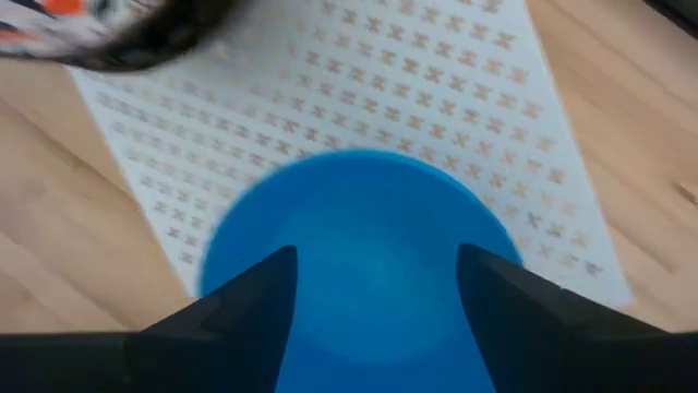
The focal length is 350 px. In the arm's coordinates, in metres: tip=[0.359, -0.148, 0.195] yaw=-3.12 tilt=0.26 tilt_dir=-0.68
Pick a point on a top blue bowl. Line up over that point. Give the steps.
Top blue bowl: at (360, 240)
Spot straight below the gripper: (391, 222)
Gap right in the image: about -0.013 m
Gap up in the image: about -0.010 m
Image right, in the arm's axes = (cos(yaw), sin(yaw)) = (cos(-3.12), sin(-3.12)) = (-1.000, -0.022)
Image up, in the arm's axes = (-sin(yaw), cos(yaw)) = (0.022, -1.000)
Move = gap right * image right + gap up * image up = -0.013 * (-1.000, -0.022) + (-0.010) * (0.022, -1.000) = (0.013, 0.010) m
Target = tip + move = (0.359, -0.148) + (0.013, 0.010) = (0.372, -0.138) m
Length of the move = sqrt(0.013^2 + 0.010^2) = 0.016 m
Lined up before moving (within 0.02 m)? 0.016 < 0.02, so yes
